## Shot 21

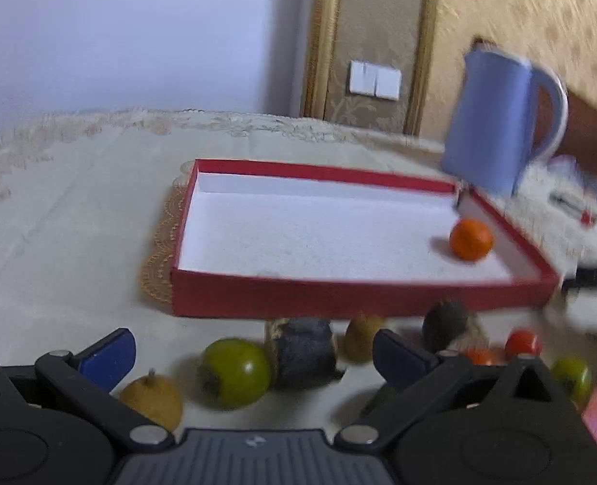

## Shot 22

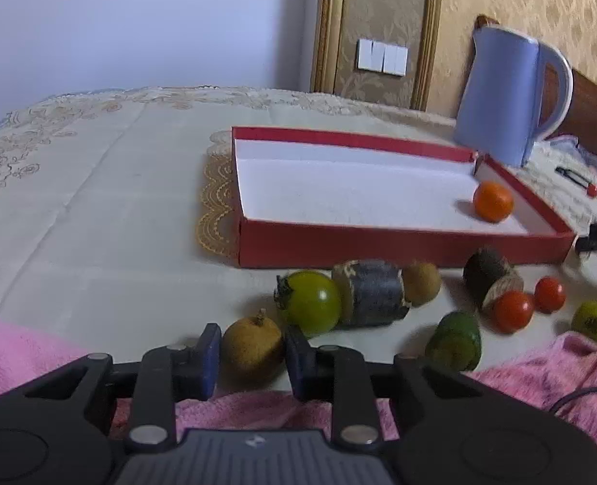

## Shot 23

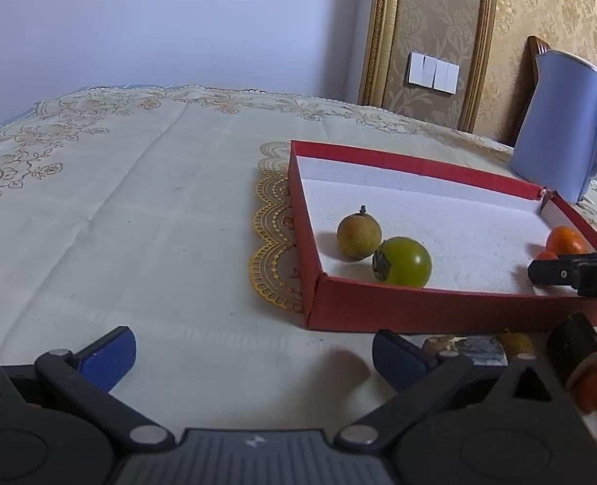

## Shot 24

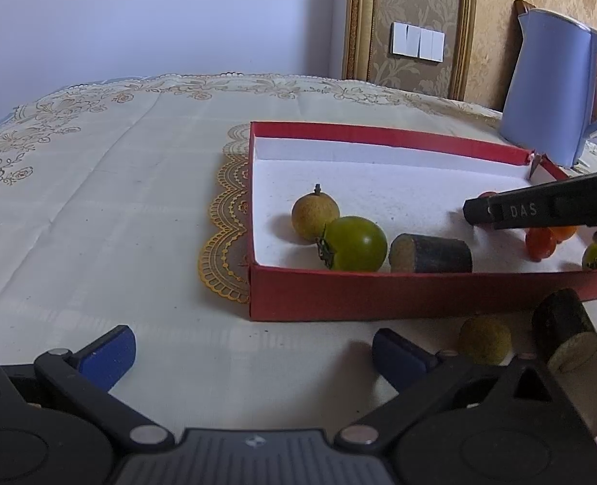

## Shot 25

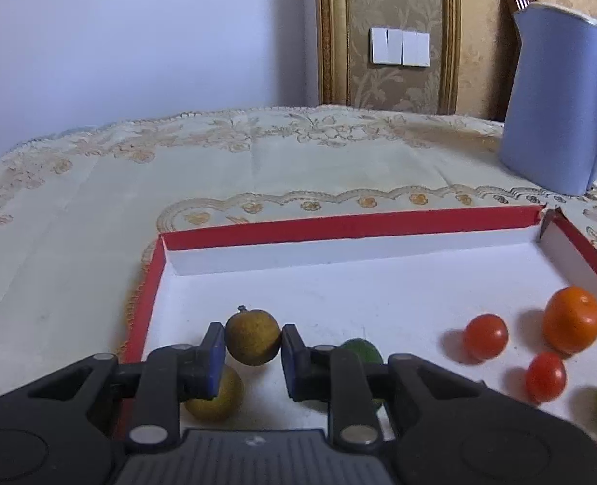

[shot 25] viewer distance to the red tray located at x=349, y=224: 0.241 m
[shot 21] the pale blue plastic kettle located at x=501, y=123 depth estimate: 0.485 m
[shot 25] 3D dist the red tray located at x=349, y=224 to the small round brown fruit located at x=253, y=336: 0.126 m
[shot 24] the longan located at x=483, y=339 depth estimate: 0.144 m
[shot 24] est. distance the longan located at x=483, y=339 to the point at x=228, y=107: 0.409 m
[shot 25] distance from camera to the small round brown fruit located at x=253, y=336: 0.137 m
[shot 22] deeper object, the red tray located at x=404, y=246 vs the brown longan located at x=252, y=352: the red tray
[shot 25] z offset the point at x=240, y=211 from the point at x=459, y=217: 0.061 m
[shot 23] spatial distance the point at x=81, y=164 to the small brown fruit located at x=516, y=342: 0.374 m
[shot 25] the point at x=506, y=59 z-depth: 0.908 m
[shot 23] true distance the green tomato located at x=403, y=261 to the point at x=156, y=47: 0.895 m
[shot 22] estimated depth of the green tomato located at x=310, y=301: 0.167 m
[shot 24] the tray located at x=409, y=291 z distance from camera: 0.159 m
